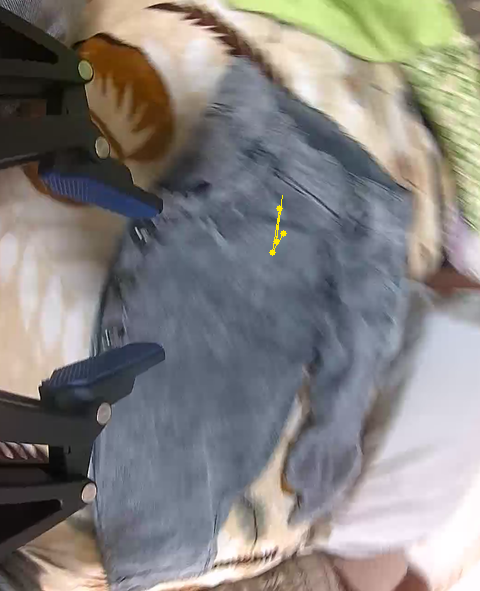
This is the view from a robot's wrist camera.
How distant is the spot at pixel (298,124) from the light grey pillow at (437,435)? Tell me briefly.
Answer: 56.0 cm or so.
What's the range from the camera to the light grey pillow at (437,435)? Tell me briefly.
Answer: 38.3 cm.
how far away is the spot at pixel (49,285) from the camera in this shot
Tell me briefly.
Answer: It's 16.9 cm away.
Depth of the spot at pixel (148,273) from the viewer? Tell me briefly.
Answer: 18.3 cm from the camera.
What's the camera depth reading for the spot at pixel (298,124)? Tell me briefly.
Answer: I'd say 24.7 cm.
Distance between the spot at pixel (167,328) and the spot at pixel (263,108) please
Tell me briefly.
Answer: Somewhere around 21.2 cm.
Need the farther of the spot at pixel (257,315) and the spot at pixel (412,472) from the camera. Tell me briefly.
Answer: the spot at pixel (412,472)
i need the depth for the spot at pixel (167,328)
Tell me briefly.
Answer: About 22.5 cm.
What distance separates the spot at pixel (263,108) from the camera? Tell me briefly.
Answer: 21.3 cm from the camera.
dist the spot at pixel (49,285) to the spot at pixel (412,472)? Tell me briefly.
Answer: 63.1 cm
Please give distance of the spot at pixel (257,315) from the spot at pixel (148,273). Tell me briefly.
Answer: Looks like 11.2 cm.
